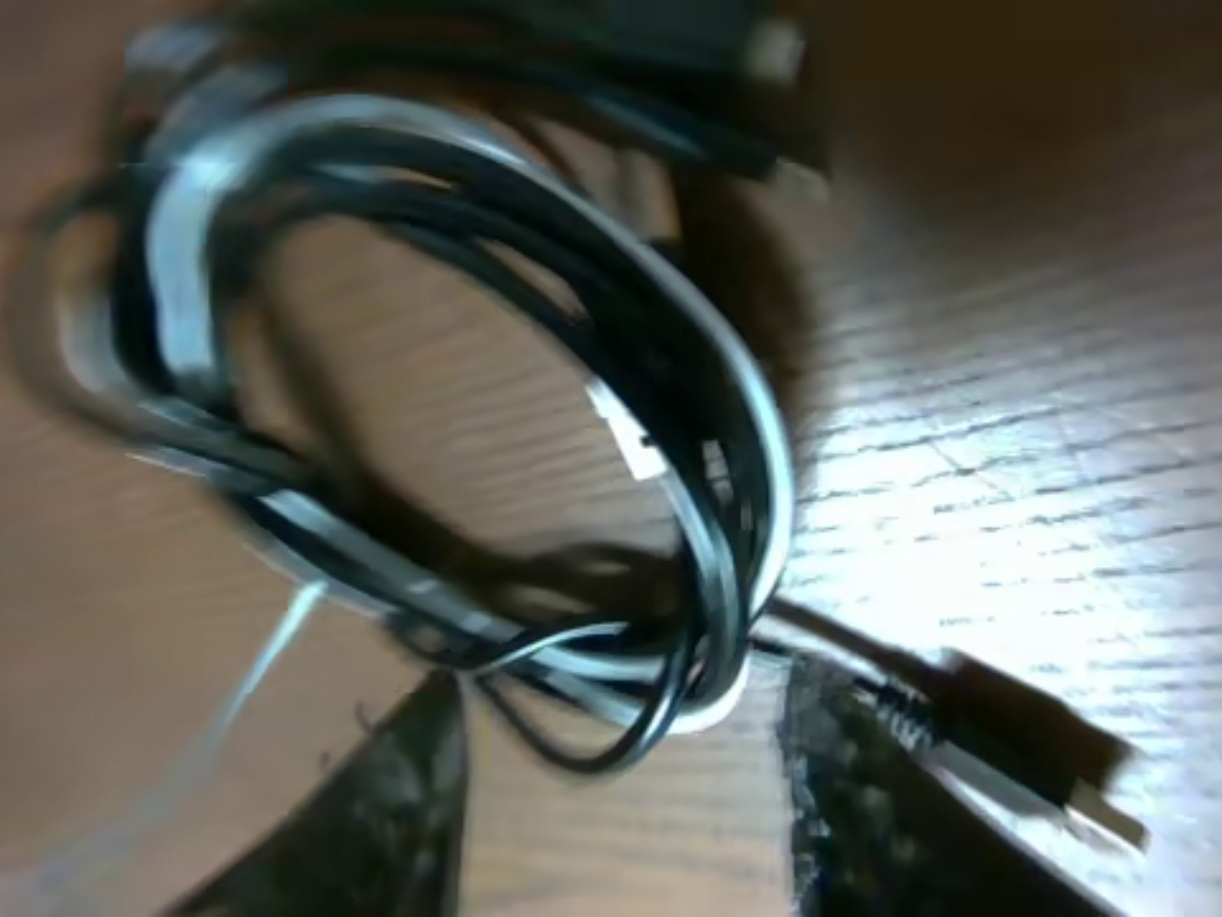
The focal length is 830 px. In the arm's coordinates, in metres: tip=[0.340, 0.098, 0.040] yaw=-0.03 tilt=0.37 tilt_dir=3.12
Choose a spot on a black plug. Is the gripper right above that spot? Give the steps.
Black plug: pixel (1022, 747)
Where the gripper would land: (699, 579)
Gap right in the picture ≈ 0.053 m
Gap up in the picture ≈ -0.030 m
Picture right, in the arm's axes = (cos(yaw), sin(yaw)) = (cos(-0.03), sin(-0.03)) = (1.000, -0.030)
Picture up, in the arm's axes = (-sin(yaw), cos(yaw)) = (0.030, 1.000)
Move = gap right × picture right + gap up × picture up = 0.053 × (1.000, -0.030) + (-0.030) × (0.030, 1.000) = (0.052, -0.032) m
New position = tip + move = (0.340, 0.098) + (0.052, -0.032) = (0.392, 0.066) m
Length of the move = √(0.052² + (-0.032)²) = 0.061 m
Lined up (within 0.02 m)? 0.061 ≥ 0.02, so no
